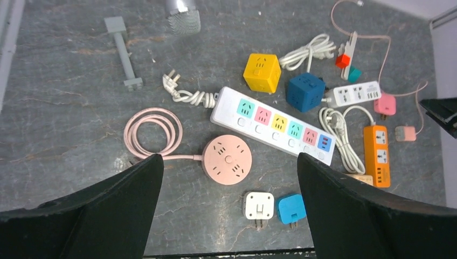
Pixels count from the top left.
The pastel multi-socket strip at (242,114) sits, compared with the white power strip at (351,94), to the left in the photo.
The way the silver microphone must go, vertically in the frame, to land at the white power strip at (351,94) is down.
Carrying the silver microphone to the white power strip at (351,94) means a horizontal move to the right in the frame.
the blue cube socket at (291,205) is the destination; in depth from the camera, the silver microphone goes farther
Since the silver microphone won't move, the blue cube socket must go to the left in the image to meet it.
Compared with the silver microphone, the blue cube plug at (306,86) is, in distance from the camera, farther.
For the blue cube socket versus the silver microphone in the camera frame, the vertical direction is down.
